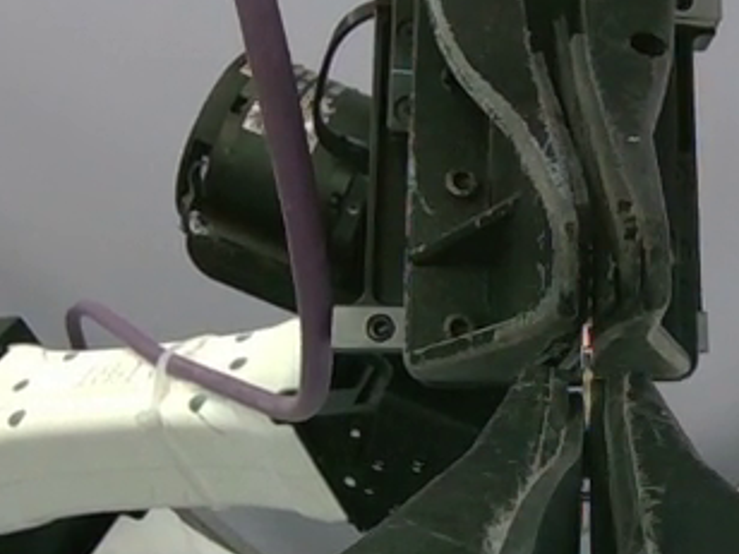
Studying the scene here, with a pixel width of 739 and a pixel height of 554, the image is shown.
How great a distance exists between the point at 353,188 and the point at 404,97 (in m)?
0.073

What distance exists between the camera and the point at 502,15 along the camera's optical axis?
0.203m

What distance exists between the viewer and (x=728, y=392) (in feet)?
2.396

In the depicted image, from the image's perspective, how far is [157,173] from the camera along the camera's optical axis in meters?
0.716

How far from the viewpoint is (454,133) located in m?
0.216

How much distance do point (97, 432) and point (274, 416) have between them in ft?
0.281

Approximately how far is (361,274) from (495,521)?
21.8cm

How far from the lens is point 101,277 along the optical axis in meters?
0.763

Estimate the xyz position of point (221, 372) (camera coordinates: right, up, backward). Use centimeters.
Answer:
(-5.0, -3.4, -39.5)

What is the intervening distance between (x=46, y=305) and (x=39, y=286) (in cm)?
1.5

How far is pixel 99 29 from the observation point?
2.218ft

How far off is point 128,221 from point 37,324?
110mm

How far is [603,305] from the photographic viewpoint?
0.137m

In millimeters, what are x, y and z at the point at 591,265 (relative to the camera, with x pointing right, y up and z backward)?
(30, 2, -139)

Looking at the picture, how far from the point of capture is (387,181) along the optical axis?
0.772 feet

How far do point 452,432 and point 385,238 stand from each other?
10.8 centimetres

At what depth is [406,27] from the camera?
0.229 metres

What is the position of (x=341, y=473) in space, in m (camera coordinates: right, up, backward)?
(-0.007, -0.066, -0.359)
